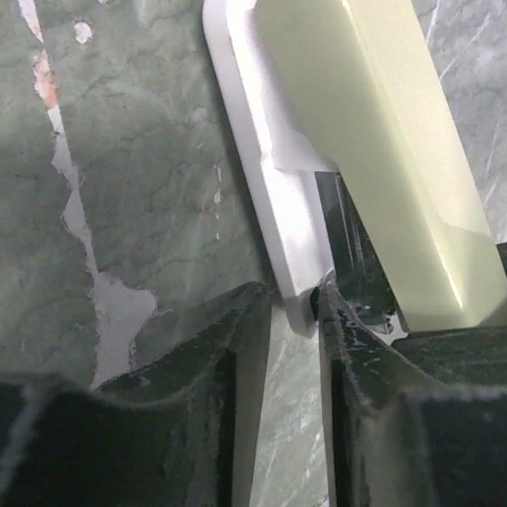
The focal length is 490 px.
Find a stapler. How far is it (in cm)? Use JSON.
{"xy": [361, 184], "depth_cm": 10.5}
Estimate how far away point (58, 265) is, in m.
0.106
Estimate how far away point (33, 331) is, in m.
0.106
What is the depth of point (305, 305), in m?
0.149
